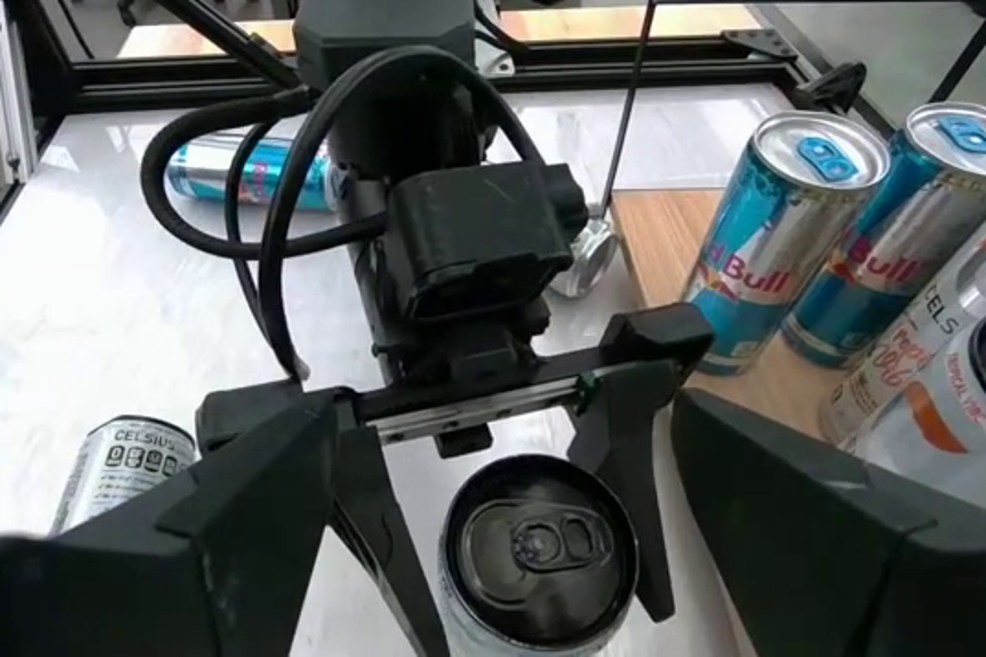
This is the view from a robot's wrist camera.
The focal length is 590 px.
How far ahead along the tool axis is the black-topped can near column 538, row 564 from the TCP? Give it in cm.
3.0 cm.
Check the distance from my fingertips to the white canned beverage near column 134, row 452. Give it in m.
0.250 m.
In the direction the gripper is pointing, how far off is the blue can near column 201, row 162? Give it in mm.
376 mm.
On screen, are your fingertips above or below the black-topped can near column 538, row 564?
Above.
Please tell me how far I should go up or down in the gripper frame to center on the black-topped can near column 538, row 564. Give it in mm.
Down 60 mm.
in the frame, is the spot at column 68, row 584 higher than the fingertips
No.
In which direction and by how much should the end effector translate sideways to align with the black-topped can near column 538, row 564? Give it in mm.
Right 14 mm.
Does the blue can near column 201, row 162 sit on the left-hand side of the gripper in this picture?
Yes.
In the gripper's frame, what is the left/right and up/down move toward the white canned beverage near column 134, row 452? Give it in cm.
Left 16.6 cm, then down 10.6 cm.
